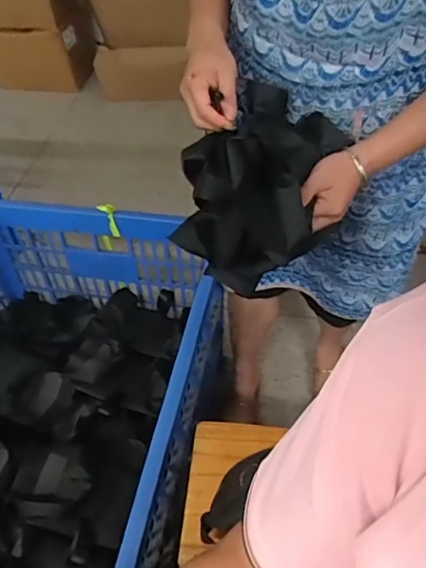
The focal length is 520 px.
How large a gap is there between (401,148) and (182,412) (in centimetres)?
60.3

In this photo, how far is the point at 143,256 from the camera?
1.17 m

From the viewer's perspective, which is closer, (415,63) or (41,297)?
(415,63)

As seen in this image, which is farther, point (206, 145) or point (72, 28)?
point (72, 28)

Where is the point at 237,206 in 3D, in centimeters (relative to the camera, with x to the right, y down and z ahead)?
(2.7, -8.6, 58.1)

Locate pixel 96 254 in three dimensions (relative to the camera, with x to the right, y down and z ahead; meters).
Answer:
(-0.271, -0.068, 1.189)

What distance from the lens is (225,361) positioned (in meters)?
1.39

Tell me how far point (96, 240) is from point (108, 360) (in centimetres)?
27.6

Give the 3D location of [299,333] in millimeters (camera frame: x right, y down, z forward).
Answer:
(245, 141, 1482)

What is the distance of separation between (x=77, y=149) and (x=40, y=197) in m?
0.26

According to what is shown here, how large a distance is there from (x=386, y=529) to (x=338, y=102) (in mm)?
554

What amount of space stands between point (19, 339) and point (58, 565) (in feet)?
1.91

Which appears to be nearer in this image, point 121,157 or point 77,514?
point 77,514

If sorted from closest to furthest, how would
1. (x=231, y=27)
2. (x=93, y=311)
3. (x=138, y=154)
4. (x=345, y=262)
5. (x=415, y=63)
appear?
(x=415, y=63) → (x=231, y=27) → (x=345, y=262) → (x=93, y=311) → (x=138, y=154)

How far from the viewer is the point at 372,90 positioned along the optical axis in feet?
2.10

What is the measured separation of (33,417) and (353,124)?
0.83m

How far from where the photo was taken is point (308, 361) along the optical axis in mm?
1420

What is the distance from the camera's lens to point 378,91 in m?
0.64

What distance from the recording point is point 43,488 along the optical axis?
2.914ft

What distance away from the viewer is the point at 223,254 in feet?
2.02

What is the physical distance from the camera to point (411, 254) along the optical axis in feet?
2.74

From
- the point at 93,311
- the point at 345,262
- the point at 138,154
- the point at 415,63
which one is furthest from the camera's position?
the point at 138,154

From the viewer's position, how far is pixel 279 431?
2.670 ft
